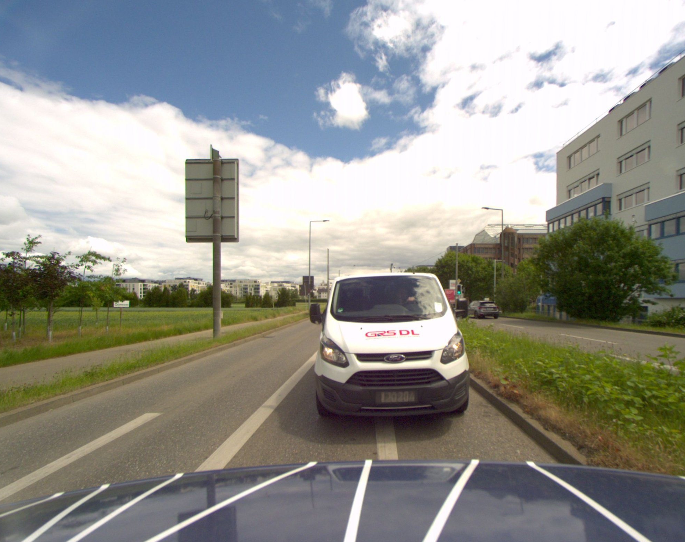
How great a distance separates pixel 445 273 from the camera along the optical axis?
7578 cm

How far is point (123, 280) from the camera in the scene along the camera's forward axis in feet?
68.2

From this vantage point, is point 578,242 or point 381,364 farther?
point 578,242

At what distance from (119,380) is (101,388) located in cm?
63

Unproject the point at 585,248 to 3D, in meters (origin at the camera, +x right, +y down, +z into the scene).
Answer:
(12.77, -1.15, 15.66)

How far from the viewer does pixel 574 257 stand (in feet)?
53.0

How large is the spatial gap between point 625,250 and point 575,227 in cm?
263

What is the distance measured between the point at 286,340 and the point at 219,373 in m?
5.84

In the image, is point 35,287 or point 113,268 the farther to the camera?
point 113,268

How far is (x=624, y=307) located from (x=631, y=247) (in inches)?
130

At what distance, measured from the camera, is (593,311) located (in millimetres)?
16264

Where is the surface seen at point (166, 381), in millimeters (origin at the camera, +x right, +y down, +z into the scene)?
(-3811, 2426, 7031)

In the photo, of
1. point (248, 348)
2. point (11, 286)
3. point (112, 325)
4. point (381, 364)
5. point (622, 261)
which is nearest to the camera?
point (381, 364)

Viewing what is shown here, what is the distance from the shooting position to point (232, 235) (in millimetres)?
13680

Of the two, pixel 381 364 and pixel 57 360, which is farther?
pixel 57 360

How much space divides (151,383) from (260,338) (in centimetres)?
684

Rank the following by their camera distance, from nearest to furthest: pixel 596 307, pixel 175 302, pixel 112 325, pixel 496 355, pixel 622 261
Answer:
pixel 496 355
pixel 622 261
pixel 596 307
pixel 112 325
pixel 175 302

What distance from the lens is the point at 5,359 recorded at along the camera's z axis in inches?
469

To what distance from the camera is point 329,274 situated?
59.0 metres

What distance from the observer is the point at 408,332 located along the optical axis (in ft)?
12.2

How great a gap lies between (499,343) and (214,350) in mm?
8419

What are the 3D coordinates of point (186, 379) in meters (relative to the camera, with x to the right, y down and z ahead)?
(-3.43, 2.43, 7.09)

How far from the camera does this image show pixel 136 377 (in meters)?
6.96
